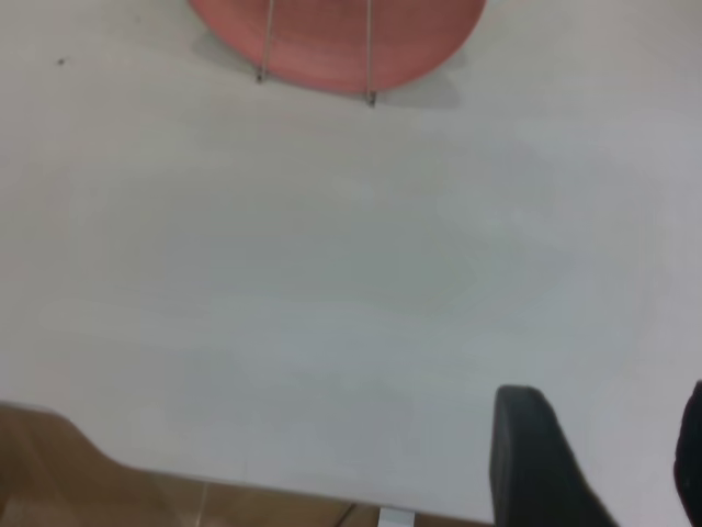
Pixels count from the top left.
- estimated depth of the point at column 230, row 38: 481 mm
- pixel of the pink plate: column 329, row 45
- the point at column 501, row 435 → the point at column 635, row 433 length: 345 mm
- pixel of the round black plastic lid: No round black plastic lid visible
